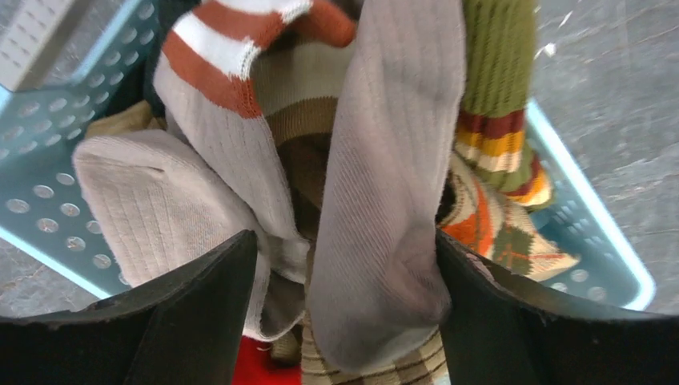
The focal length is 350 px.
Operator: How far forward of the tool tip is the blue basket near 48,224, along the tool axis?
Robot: 16 millimetres.
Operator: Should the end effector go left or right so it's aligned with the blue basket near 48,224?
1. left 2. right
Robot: 1
